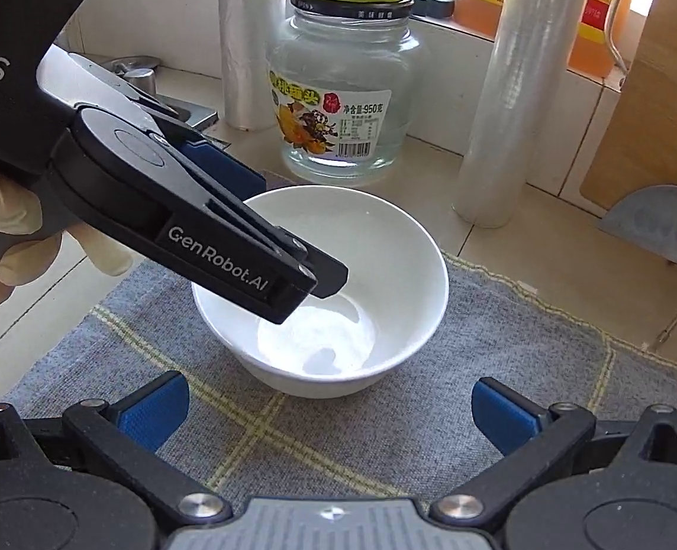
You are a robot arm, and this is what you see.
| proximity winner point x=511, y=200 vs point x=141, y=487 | point x=141, y=487 |
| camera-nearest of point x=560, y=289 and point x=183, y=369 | point x=183, y=369 |
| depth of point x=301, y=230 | 0.222 metres |
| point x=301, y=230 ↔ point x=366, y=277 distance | 0.040 metres |
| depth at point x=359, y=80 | 0.252 metres |
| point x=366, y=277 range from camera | 0.220 metres |
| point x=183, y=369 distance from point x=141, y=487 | 0.153 metres |
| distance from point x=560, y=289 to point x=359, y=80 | 0.185 metres |
